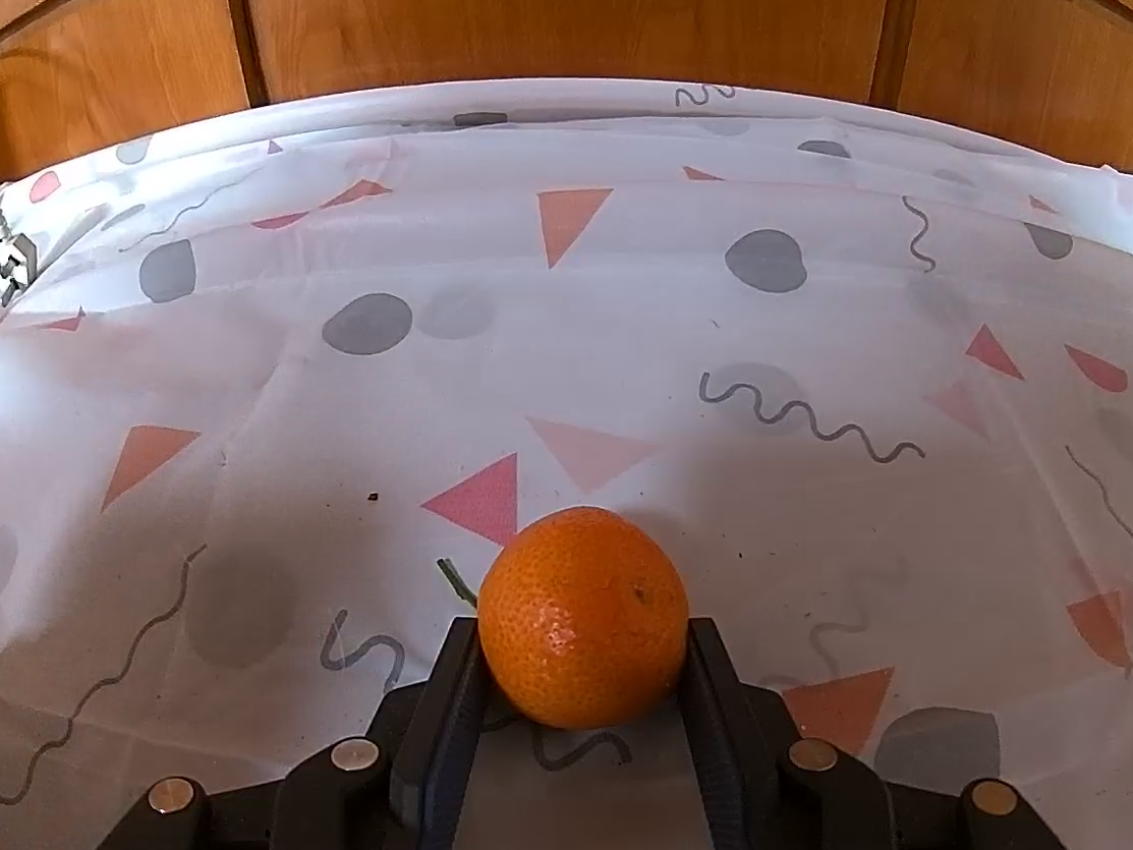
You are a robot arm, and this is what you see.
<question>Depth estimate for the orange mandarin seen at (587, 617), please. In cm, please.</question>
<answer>From where the picture was taken, the orange mandarin seen at (587, 617) is about 9.8 cm away.</answer>
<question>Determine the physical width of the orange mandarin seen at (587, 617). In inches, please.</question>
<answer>The orange mandarin seen at (587, 617) is roughly 1.4 in across.</answer>
